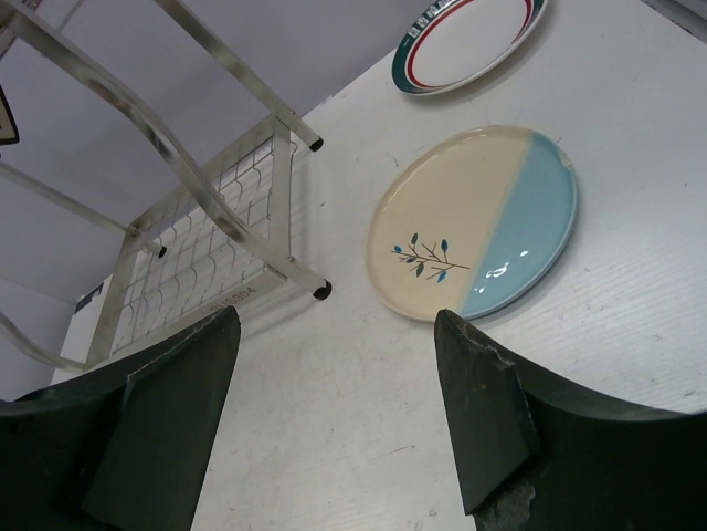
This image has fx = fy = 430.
<question>Which of the point at (105, 66) and the point at (72, 497) is the camera farther from?</question>
<answer>The point at (105, 66)</answer>
<question>which one is more distant the point at (112, 180) or the point at (209, 282)</question>
<answer>The point at (112, 180)</answer>
<question>What margin of depth does the point at (336, 364) have over the point at (646, 233) (centimetres)?</question>
<answer>12 cm</answer>
<question>distance camera the point at (593, 343)
Give it in centimetres.</question>
<answer>29 cm</answer>
